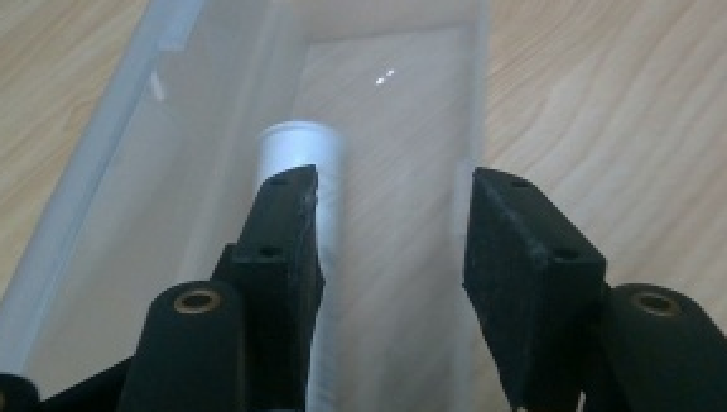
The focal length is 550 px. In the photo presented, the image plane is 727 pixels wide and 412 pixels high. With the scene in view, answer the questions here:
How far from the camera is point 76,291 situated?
0.077 metres

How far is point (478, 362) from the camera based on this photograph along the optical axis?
13.7 centimetres

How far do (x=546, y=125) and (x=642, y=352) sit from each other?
0.112 m

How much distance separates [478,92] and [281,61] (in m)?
0.073

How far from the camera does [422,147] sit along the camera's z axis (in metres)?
0.173

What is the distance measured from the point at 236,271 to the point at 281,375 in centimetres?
1.7

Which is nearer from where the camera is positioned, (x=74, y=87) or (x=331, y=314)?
(x=331, y=314)

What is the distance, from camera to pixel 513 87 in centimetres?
17.6

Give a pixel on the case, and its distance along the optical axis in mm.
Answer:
(364,122), 185 mm

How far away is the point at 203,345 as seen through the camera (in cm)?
6.3

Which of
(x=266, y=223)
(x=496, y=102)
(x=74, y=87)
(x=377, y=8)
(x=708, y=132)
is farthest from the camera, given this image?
(x=74, y=87)

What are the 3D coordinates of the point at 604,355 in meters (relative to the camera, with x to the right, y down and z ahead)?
(0.030, 0.018, 0.068)

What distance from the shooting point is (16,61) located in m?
0.266

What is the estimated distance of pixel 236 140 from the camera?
0.572ft

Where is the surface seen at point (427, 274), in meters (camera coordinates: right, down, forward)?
(0.018, 0.019, 0.152)

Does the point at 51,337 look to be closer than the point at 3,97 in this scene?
Yes

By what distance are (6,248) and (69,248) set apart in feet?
0.528

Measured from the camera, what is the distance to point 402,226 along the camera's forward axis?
0.161 m

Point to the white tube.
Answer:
(301, 165)
